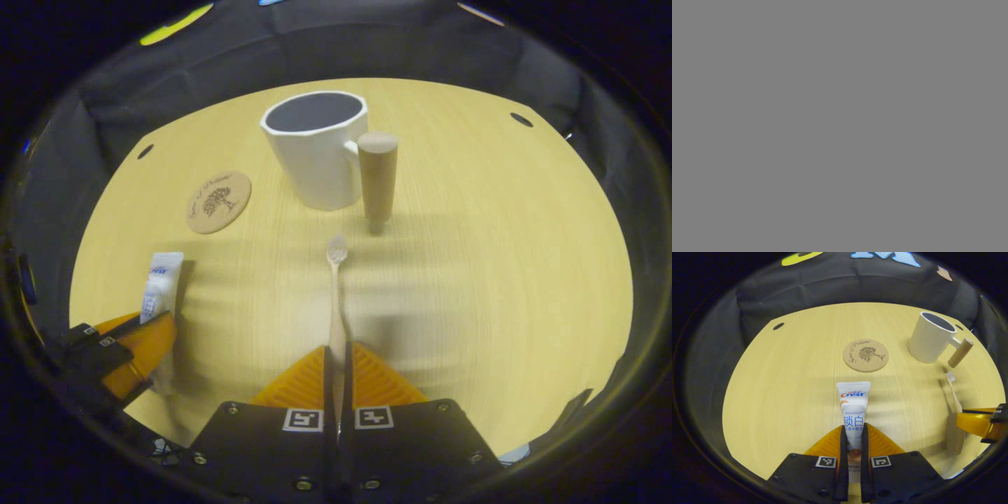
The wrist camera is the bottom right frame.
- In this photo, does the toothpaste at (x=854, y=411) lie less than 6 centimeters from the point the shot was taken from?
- no
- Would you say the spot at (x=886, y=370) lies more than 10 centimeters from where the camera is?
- yes
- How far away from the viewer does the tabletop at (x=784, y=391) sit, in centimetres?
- 21.3 centimeters
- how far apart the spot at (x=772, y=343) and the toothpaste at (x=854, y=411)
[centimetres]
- 37.4 centimeters
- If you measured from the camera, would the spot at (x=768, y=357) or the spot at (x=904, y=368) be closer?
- the spot at (x=904, y=368)
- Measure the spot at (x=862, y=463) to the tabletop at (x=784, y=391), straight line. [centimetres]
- 20.6 centimeters
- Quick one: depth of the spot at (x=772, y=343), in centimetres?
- 32.9 centimeters
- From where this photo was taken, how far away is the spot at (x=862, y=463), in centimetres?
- 6.3 centimeters
